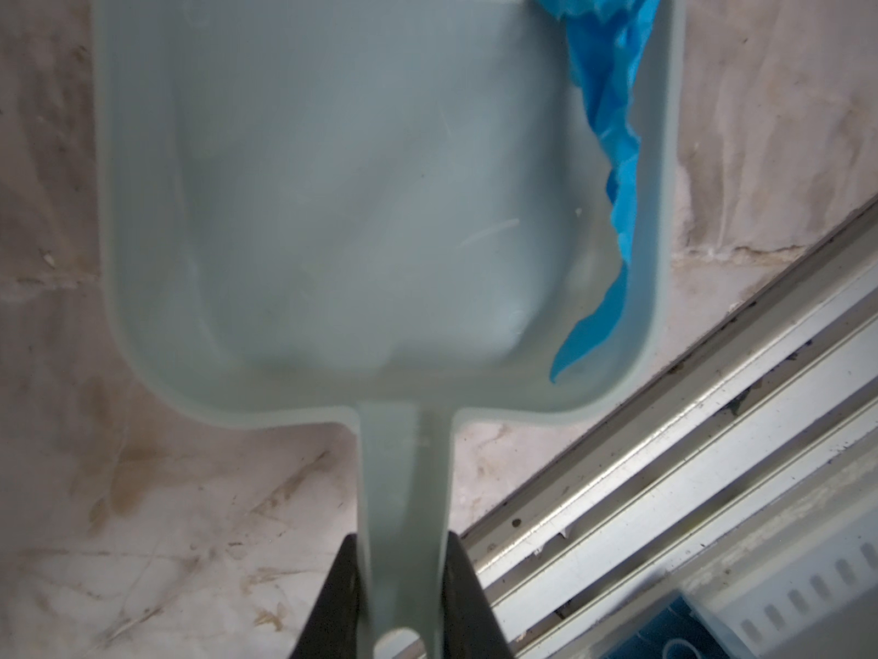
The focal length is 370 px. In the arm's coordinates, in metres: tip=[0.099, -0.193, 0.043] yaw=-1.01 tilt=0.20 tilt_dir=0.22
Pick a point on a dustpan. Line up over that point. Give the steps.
Dustpan: pixel (332, 199)
Where the gripper would land: (393, 562)
Offset right in the image ~ -0.014 m
Offset up in the image ~ 0.083 m
Image right, in the arm's axes = (cos(yaw), sin(yaw)) = (cos(-1.01), sin(-1.01)) = (0.532, -0.847)
Image up, in the arm's axes = (-sin(yaw), cos(yaw)) = (0.847, 0.532)
Move = offset right * image right + offset up * image up = -0.014 * (0.532, -0.847) + 0.083 * (0.847, 0.532) = (0.063, 0.056) m
Goal = tip + move = (0.099, -0.193) + (0.063, 0.056) = (0.162, -0.137) m
Distance to move = sqrt(0.063**2 + 0.056**2) = 0.084 m
Already lined up (within 0.02 m)? 0.084 >= 0.02, so no
